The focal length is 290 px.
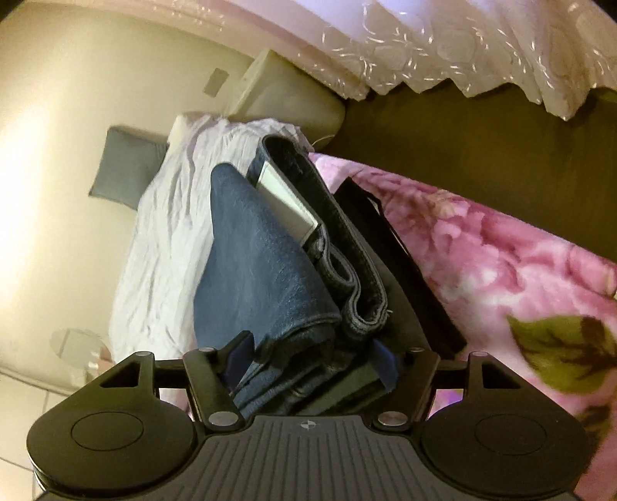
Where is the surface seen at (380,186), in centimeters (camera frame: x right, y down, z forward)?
(7.4, -9.1, 30.6)

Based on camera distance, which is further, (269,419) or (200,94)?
(200,94)

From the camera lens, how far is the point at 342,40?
818 millimetres

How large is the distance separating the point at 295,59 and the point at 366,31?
46.4 cm

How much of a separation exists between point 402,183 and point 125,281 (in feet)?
4.41

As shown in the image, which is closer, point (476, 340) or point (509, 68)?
point (476, 340)

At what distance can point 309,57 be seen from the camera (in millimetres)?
996

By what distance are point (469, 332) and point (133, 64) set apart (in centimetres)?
177.5

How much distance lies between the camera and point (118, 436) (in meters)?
0.04

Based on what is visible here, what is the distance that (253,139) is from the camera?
0.50 meters

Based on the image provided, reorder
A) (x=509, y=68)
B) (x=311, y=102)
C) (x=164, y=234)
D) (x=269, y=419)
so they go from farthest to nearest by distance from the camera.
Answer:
(x=311, y=102), (x=164, y=234), (x=509, y=68), (x=269, y=419)

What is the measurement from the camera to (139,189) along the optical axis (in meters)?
1.26

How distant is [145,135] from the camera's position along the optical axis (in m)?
1.24

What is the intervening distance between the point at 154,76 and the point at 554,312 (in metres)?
1.76

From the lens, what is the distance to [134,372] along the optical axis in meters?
0.07

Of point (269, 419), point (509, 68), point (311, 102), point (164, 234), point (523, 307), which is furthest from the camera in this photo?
point (311, 102)

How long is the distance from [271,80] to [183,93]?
0.55m

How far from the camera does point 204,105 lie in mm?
1333

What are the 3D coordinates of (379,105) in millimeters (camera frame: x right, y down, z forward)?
(300, -747, 1136)

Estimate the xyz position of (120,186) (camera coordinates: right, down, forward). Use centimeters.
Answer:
(-101.6, -42.9, 121.2)

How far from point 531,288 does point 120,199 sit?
1643mm

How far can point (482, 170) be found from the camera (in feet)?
2.28

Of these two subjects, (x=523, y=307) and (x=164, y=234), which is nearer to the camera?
(x=523, y=307)
